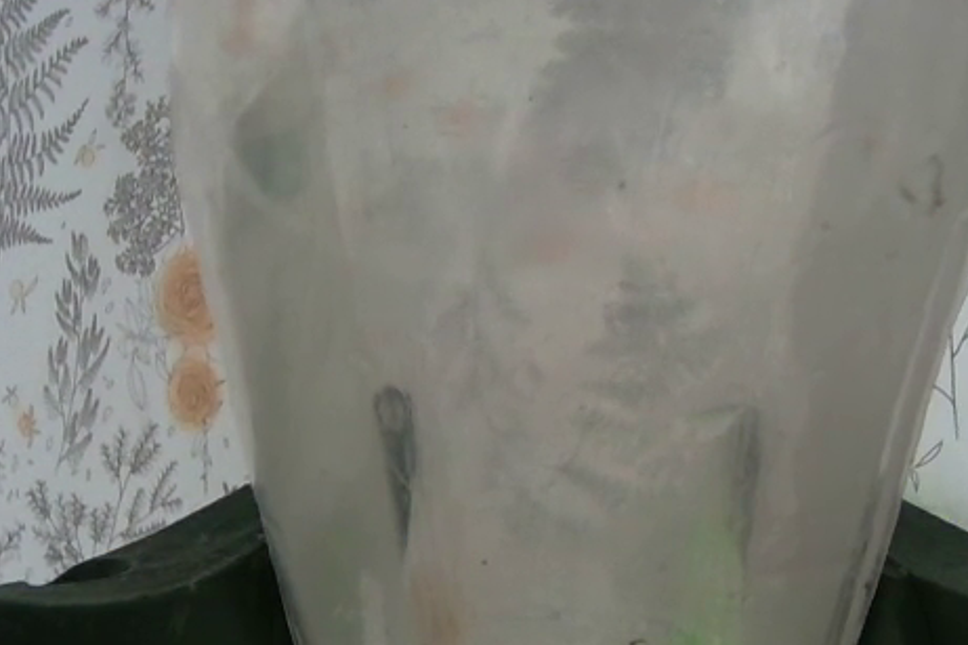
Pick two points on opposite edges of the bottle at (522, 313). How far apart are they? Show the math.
Actual span ≈ 28.1 cm
Edge pixels: (219, 313), (952, 313)
Apparent span = 952 − 219 = 733 px
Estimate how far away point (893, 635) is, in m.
0.07
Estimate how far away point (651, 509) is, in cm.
28.5
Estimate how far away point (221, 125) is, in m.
0.33
